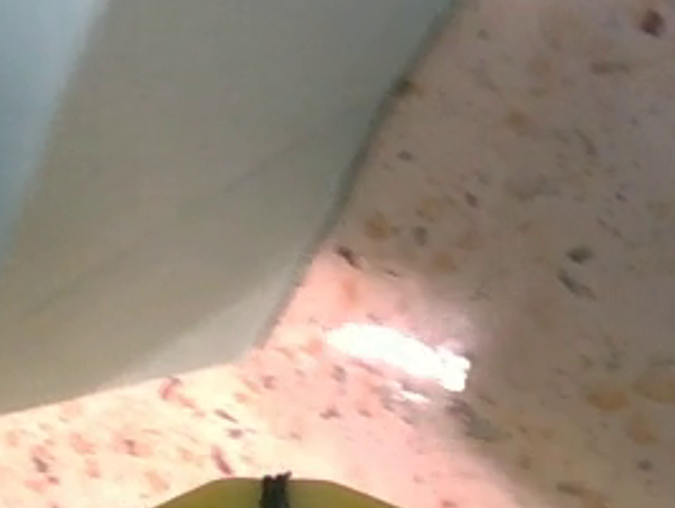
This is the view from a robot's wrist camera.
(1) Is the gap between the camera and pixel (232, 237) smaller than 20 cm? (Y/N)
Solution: Y.
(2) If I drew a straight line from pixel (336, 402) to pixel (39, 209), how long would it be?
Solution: Roughly 4.7 cm.
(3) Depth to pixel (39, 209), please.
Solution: Pixel (39, 209) sits about 8.1 cm away.
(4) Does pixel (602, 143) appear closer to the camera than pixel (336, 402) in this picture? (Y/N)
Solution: Y.
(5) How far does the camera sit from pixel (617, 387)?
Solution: It's 9.6 cm away.
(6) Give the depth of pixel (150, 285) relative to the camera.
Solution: Roughly 9.9 cm.
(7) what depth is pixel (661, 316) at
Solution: That's 9.2 cm.
